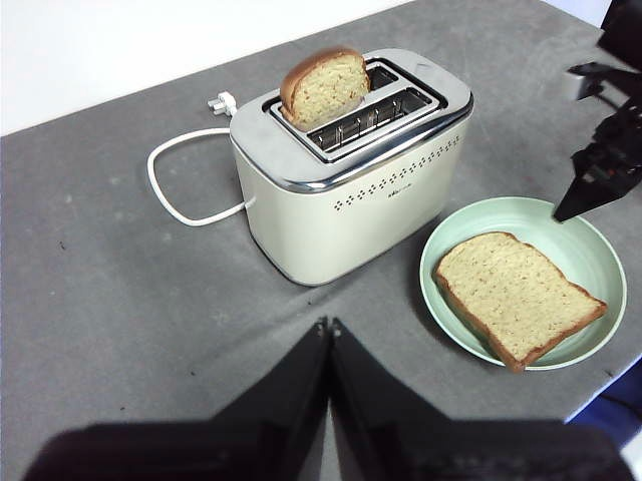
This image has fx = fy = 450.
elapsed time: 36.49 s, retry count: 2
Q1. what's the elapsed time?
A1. 36.49 s

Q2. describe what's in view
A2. A cream two-slot toaster with bread in one slot sits on a dark grey surface beside a pale green plate holding another slice, with dark gripper parts at the bottom and right edges.

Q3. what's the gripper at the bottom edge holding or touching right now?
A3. Nothing, its jaws look empty and clear of the objects.

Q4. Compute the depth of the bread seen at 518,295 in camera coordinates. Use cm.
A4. The bread seen at 518,295 sits about 48.3 centimeters away.

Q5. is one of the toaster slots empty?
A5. Yes, one of the two slots has nothing sticking out of it.

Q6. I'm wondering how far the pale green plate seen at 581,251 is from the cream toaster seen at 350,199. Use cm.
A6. Approximately 28.2 centimeters.

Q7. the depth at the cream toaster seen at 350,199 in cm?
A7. The cream toaster seen at 350,199 sits about 43.3 centimeters away.

